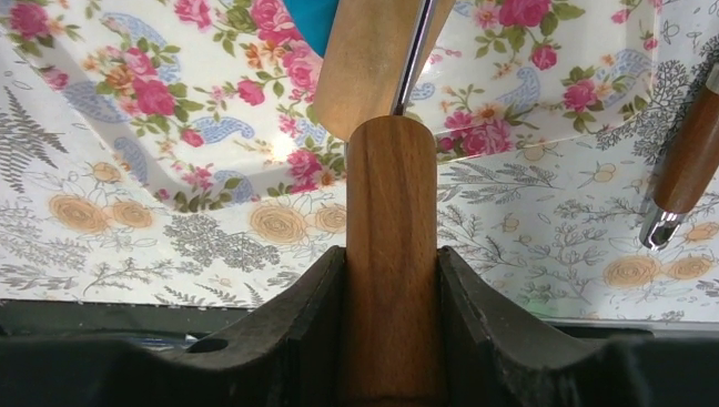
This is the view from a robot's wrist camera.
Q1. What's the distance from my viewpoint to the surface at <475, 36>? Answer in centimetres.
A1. 23.0 centimetres

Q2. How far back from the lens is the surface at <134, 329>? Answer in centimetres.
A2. 47.9 centimetres

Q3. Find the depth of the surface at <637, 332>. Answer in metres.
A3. 0.392 metres

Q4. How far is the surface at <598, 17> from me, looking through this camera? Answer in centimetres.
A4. 21.5 centimetres

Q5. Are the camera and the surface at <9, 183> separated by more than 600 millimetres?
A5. no

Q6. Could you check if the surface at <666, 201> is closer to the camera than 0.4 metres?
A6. yes

